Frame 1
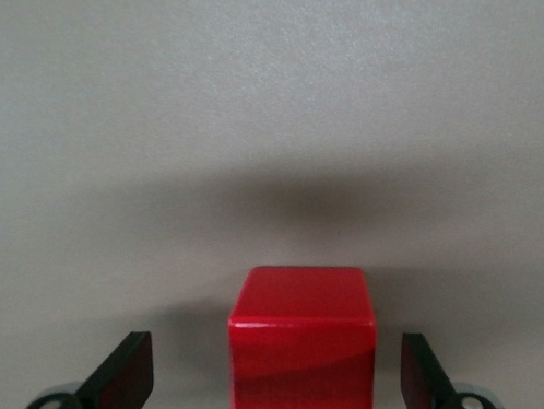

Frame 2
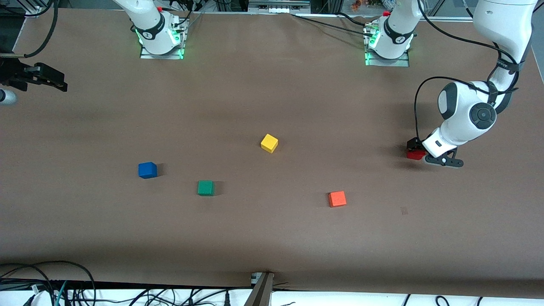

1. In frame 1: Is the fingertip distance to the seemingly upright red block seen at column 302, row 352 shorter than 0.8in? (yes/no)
No.
